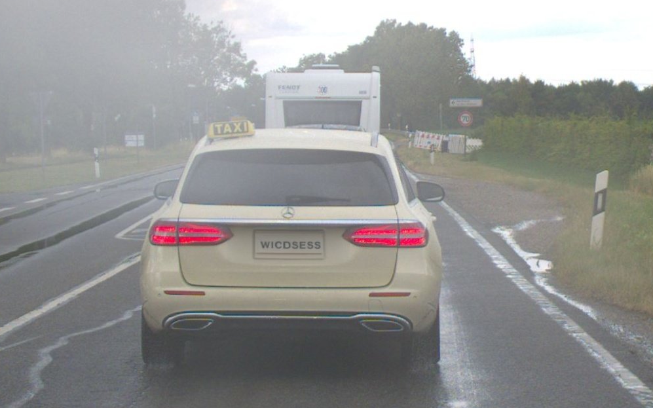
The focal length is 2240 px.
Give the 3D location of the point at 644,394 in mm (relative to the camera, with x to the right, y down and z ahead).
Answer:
(1755, 1045, 12381)

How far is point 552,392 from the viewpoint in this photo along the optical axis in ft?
40.7

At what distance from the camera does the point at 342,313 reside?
12.6m

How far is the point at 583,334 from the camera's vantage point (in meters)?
16.0

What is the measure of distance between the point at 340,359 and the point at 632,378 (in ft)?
5.91

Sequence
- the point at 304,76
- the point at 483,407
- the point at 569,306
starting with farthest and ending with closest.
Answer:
the point at 304,76
the point at 569,306
the point at 483,407

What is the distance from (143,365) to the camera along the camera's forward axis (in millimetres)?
12640

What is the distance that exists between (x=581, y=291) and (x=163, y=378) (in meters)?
7.46

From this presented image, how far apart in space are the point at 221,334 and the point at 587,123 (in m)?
66.2

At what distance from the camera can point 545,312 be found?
18074 mm

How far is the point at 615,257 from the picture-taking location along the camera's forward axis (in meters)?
21.9

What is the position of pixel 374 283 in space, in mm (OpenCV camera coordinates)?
(271, 449, 12751)

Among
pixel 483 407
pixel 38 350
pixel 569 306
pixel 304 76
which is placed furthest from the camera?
pixel 304 76

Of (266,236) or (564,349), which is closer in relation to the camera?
(266,236)

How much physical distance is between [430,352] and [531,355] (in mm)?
1937

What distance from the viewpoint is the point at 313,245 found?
1283 centimetres

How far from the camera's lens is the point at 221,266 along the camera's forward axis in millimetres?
12751

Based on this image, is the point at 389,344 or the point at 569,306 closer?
the point at 389,344

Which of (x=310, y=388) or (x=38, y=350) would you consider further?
(x=38, y=350)

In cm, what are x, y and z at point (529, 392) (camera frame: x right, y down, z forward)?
(112, 104, 1243)

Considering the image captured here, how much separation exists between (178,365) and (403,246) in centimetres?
152

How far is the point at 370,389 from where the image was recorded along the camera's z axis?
12.6 m

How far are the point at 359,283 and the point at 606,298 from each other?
6791mm
